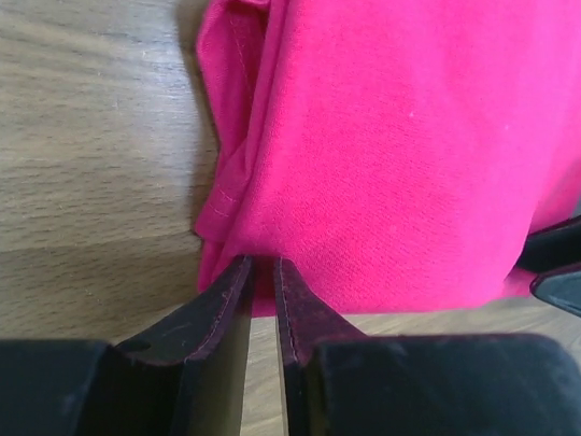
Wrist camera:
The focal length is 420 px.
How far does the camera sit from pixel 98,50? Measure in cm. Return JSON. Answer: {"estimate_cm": 11.1}
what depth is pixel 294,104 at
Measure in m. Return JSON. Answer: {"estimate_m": 0.127}
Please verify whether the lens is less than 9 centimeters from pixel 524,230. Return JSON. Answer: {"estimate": false}
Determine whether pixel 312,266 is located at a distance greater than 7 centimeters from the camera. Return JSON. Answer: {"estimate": true}
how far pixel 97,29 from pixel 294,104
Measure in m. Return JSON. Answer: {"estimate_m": 0.058}
